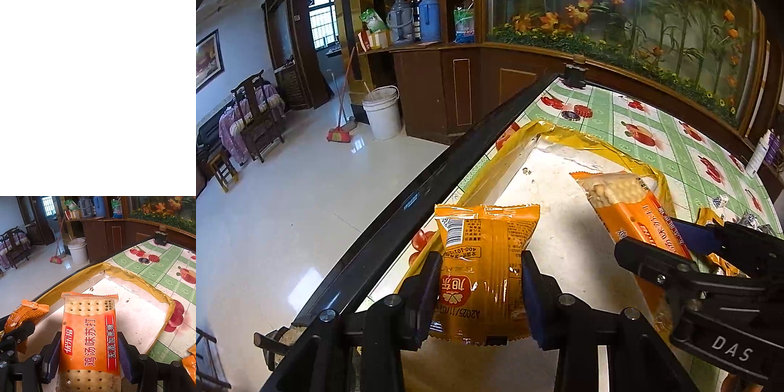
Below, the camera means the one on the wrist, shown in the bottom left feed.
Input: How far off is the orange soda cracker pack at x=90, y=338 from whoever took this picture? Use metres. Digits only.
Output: 0.103
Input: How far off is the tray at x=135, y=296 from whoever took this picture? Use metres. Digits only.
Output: 0.241
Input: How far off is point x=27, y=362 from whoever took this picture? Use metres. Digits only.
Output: 0.060
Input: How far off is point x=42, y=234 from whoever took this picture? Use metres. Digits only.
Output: 2.990
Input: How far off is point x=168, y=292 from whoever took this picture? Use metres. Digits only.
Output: 0.246
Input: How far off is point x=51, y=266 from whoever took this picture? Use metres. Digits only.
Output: 2.075
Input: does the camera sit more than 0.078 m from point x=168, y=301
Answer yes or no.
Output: yes
